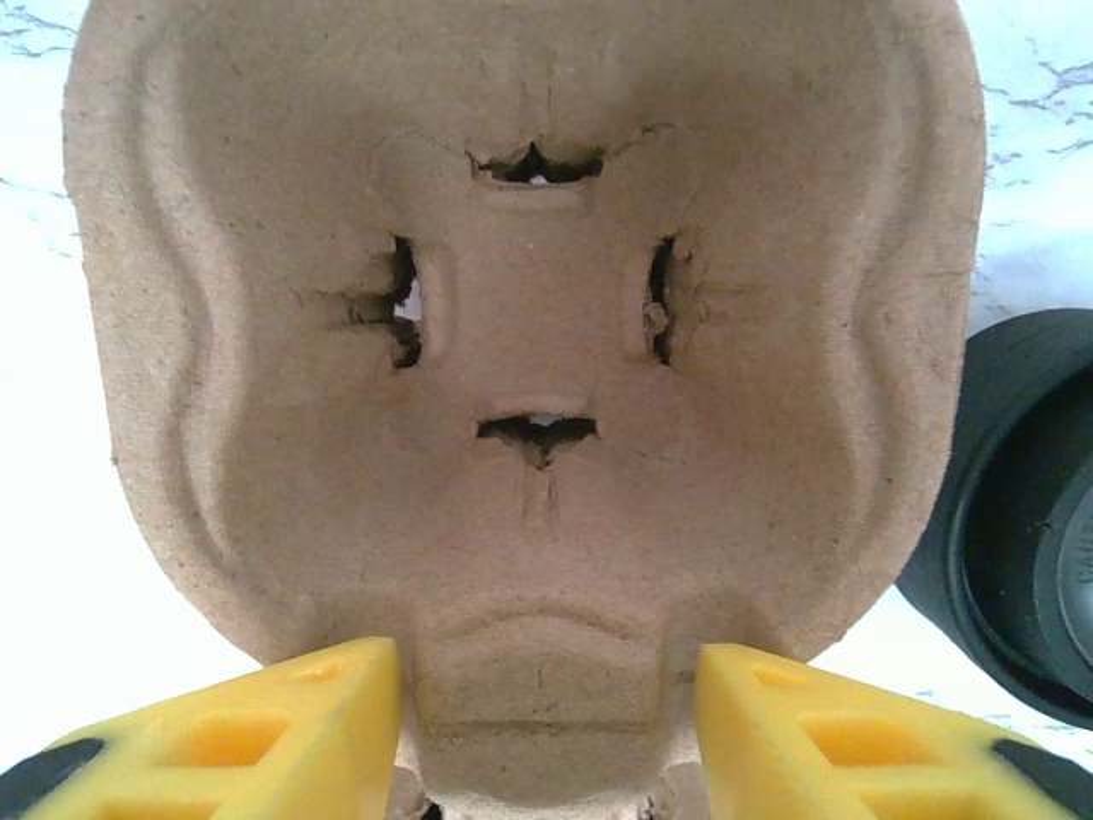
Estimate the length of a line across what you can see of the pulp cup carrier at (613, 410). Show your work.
Actual span ≈ 10.1 cm
Edges: (110, 410), (953, 410)
Span in the image = 953 - 110 = 843 px
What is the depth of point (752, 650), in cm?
8.6
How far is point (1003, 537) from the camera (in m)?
0.128
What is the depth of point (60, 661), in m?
0.176
